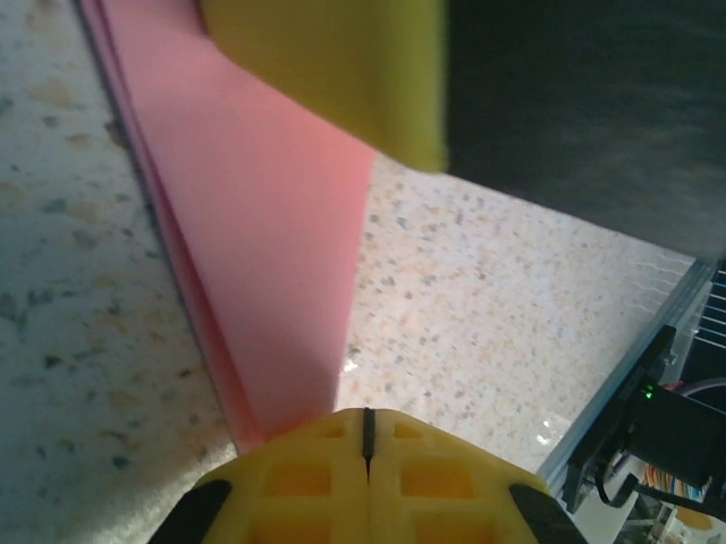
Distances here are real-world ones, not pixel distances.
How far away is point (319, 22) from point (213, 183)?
0.033 m

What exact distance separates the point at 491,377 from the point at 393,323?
0.247ft

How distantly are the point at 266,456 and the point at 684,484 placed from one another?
39.2 cm

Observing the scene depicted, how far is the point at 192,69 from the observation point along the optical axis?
0.062 m

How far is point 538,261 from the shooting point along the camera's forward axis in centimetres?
16.6

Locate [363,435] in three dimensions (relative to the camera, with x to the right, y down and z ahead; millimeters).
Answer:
(0, 29, 77)

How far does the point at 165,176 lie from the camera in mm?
64

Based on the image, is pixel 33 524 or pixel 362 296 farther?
pixel 362 296

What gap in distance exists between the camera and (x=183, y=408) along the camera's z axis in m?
0.079

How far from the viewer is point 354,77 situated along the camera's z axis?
44 millimetres

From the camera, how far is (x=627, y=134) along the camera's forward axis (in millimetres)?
39

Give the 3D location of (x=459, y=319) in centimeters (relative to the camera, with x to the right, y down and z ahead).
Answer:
(3.0, 1.5, 13.8)

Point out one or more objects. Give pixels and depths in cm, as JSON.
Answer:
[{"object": "sheet", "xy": [273, 226], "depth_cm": 7.9}]

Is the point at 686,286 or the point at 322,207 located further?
the point at 686,286

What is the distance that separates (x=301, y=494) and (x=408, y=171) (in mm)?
69

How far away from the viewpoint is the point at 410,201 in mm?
104

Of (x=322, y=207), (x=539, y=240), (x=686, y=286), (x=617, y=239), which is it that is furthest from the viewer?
(x=686, y=286)

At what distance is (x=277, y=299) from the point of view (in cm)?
8.4
